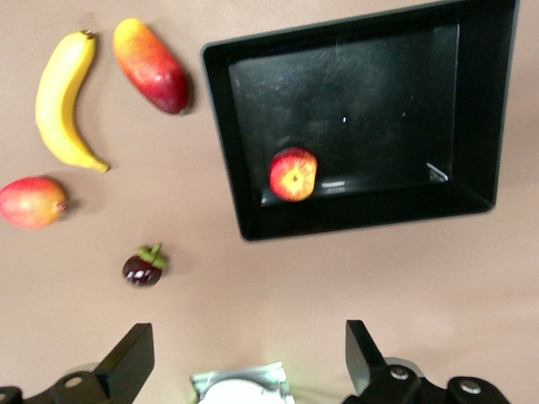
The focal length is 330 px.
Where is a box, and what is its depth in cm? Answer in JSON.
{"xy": [361, 102], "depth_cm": 45.0}
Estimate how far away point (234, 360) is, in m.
0.659
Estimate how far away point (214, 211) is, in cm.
52.7
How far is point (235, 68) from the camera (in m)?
0.439
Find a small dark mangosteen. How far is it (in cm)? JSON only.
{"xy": [142, 268], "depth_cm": 51.8}
